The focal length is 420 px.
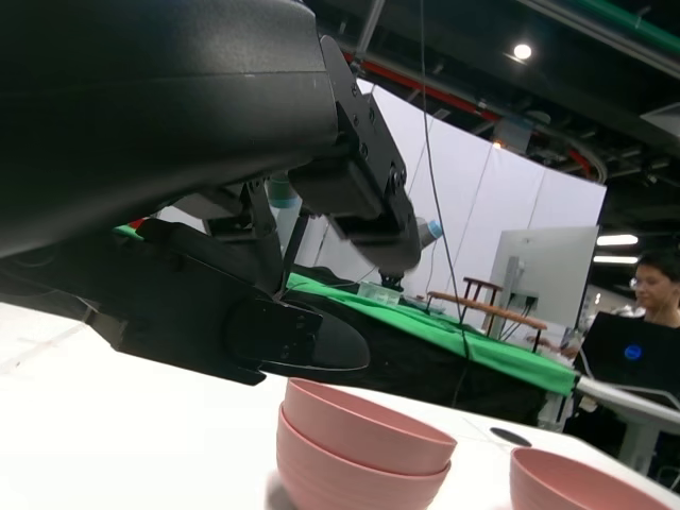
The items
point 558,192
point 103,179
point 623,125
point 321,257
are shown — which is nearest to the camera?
point 103,179

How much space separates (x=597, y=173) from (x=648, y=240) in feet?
4.642

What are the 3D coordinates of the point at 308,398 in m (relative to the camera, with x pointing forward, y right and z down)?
(0.251, -0.022, 0.086)

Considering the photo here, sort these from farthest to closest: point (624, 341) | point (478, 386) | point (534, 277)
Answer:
point (534, 277) > point (624, 341) > point (478, 386)

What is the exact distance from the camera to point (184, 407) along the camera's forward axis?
37.5 cm

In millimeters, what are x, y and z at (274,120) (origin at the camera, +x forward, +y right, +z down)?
(78, -13, -25)

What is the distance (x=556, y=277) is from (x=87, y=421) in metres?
1.634

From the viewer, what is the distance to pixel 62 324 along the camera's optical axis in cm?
45.0

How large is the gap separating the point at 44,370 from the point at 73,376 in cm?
2.3

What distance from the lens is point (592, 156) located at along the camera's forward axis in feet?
12.056

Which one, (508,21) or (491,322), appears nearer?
(491,322)

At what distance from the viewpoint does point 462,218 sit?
247.8cm

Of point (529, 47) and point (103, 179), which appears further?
point (529, 47)

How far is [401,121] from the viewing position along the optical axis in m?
2.382

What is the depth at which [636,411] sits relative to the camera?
1190mm

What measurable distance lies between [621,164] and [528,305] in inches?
119.21

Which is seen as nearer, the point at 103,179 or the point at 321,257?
the point at 103,179

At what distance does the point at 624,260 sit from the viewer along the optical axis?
15.916 feet

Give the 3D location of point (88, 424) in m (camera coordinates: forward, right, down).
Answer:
(0.293, -0.181, 0.119)

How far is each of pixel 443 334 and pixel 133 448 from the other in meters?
0.853

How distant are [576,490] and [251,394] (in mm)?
328

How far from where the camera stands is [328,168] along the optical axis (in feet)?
0.395

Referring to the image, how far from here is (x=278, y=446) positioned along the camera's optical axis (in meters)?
0.262
